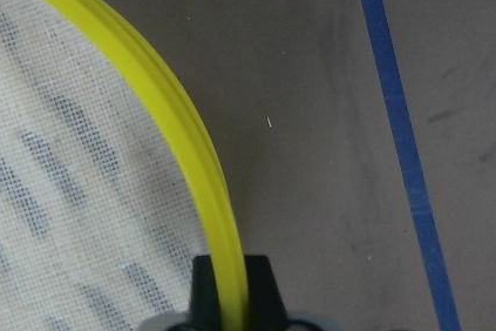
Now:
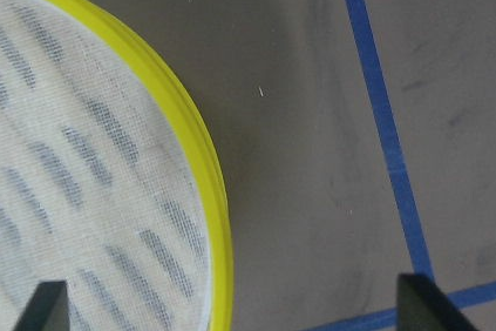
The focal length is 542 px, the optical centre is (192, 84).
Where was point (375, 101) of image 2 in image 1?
[398, 133]
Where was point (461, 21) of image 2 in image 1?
[495, 44]
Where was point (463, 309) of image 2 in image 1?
out of view
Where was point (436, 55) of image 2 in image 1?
[467, 82]
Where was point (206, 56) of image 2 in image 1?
[208, 81]
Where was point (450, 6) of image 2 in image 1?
[483, 26]
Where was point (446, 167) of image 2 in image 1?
[476, 207]
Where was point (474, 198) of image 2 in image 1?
out of view
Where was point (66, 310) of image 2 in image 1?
on the gripper
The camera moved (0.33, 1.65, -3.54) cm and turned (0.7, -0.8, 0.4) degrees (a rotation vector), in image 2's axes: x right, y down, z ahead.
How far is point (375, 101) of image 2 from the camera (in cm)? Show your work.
Match in image 1: (398, 133)
Lens distortion: small
With the camera's turn undone = (398, 133) rotated by (-0.7, 0.8, -0.4) degrees = (407, 138)
Parallax in y = 138 - 101 = 37 px
Pixels from centre = 138 - 84 = 54 px
Depth = (focal length * move down - pixels from centre * move ahead) / parallax = (542 * 1.65 - 54 * (-3.54)) / 37 = (894.3 - (-191.16)) / 37 = 1085.46 / 37 = 29.3 cm
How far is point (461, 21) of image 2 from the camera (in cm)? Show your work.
Match in image 1: (495, 44)
Lens distortion: small
With the camera's turn undone = (495, 44) rotated by (-0.7, 0.8, -0.4) degrees = (504, 48)
Parallax in x = 504 - 461 = 43 px
Pixels from centre = 504 - 192 = 312 px
Depth = (focal length * move right - pixels from centre * move ahead) / parallax = (542 * 0.33 - 312 * (-3.54)) / 43 = (178.86 - (-1104.48)) / 43 = 1283.34 / 43 = 29.8 cm
